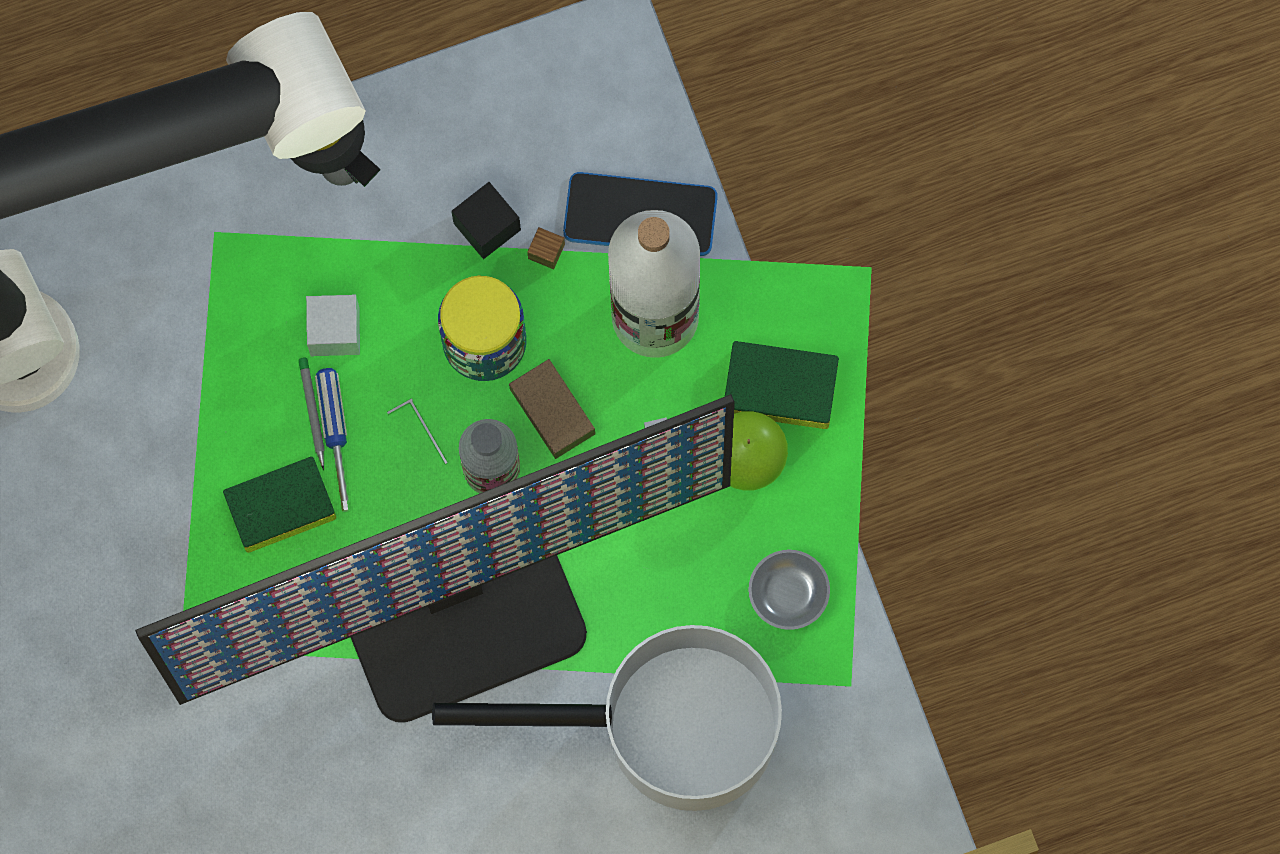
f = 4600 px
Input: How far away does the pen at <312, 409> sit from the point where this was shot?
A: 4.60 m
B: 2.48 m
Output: A: 4.60 m
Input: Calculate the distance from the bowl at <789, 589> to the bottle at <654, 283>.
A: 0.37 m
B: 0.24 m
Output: A: 0.37 m
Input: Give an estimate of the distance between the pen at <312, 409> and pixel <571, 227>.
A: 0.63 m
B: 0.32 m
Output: B: 0.32 m
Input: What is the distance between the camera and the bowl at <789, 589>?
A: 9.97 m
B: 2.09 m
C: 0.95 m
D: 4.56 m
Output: D: 4.56 m
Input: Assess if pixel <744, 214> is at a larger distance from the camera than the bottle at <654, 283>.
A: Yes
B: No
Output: A: Yes
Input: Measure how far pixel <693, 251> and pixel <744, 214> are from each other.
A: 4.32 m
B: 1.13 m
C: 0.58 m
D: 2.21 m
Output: B: 1.13 m
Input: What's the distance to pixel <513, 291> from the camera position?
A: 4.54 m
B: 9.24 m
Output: A: 4.54 m
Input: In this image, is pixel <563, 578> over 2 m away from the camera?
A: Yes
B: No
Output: A: Yes
